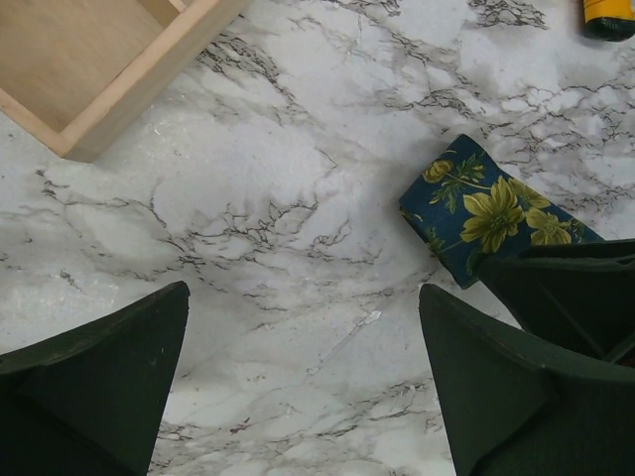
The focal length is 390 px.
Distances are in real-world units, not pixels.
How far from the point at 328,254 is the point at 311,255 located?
0.039ft

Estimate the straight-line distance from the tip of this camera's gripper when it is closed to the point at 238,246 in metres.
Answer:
0.093

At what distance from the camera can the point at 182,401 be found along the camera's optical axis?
0.233m

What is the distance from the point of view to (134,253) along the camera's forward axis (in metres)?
0.212

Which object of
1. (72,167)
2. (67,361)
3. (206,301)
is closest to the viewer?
(67,361)

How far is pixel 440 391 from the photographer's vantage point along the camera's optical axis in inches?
4.95

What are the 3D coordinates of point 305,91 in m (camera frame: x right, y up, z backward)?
(-0.009, 0.090, -0.230)

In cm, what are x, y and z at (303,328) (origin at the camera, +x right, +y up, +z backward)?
(-1.1, -5.6, -25.2)

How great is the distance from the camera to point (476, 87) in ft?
0.881

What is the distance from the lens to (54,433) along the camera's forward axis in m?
0.075

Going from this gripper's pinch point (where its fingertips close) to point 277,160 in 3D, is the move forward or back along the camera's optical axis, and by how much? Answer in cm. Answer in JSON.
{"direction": "forward", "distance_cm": 8.1}

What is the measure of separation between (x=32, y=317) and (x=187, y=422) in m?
0.105

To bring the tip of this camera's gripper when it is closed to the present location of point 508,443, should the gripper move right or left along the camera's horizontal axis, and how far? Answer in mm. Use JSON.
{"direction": "right", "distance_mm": 46}

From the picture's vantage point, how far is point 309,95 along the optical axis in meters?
0.231

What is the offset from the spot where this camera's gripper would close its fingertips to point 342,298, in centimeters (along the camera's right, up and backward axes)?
(2.1, -1.8, -10.9)

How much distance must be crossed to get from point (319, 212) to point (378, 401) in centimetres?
14.5

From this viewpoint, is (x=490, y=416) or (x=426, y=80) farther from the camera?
(x=426, y=80)

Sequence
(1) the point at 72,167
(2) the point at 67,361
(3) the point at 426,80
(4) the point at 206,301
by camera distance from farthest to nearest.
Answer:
(3) the point at 426,80 > (4) the point at 206,301 > (1) the point at 72,167 > (2) the point at 67,361

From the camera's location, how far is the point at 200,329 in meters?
0.231

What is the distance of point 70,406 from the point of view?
7.9 cm

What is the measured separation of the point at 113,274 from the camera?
21.0cm

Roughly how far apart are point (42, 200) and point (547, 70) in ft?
1.115

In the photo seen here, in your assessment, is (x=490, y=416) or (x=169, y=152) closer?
(x=490, y=416)

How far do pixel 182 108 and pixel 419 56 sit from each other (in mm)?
153

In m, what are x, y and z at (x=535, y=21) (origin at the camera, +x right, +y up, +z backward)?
(0.154, 0.159, -0.276)

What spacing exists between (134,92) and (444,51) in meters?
0.197

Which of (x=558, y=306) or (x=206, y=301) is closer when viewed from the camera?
(x=558, y=306)
